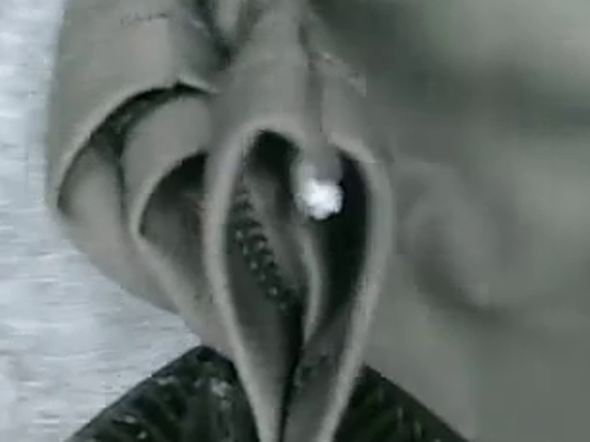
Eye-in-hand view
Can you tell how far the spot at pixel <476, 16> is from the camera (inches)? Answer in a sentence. Relative to the camera, the spot at pixel <476, 16> sits at a depth of 5.8 in.
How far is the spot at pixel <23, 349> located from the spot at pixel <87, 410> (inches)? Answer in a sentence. In the real scene, the spot at pixel <23, 349> and the spot at pixel <87, 410> are separated by 0.8 in, point to point.
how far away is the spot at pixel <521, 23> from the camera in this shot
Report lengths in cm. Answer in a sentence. From the lens, the spot at pixel <521, 23> is about 14.8 cm away.
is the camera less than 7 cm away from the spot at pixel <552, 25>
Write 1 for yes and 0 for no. 0
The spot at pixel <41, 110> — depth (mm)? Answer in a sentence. Measured from the camera, the spot at pixel <41, 110> is 158 mm away.
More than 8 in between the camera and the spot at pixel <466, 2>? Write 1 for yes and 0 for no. 0
